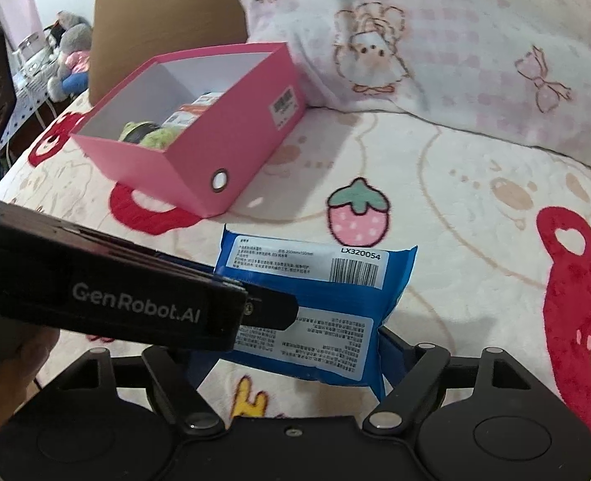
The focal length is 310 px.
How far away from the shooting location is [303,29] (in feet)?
1.075

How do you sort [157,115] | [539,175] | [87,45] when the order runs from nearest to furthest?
[539,175], [157,115], [87,45]

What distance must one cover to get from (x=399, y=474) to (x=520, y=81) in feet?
1.176

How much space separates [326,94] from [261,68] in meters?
0.100

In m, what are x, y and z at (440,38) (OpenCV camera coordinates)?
(0.157, -0.223, 0.263)

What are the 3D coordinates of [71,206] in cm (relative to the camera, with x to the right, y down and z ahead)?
(-36.9, -6.3, 41.8)

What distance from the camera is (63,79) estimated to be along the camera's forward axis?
0.854m

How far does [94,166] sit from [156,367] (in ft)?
1.763

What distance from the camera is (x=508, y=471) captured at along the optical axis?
1.31 inches

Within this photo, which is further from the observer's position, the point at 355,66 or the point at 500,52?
the point at 355,66

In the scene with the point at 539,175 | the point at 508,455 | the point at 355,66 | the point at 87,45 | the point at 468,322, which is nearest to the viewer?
the point at 508,455

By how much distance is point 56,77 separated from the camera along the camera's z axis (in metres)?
0.839

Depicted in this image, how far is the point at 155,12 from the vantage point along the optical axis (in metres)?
0.459

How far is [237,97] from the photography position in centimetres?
27.5

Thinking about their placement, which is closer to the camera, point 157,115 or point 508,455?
point 508,455

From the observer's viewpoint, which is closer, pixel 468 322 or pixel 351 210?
pixel 468 322

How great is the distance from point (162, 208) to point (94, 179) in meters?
0.215

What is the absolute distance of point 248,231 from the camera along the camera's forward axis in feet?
0.987

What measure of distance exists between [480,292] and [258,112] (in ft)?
0.886

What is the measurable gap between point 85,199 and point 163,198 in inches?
7.62

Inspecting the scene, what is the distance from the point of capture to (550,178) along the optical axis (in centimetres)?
24.5

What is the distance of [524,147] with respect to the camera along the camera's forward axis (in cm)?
27.2

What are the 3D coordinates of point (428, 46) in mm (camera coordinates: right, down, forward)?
(145, -216, 274)
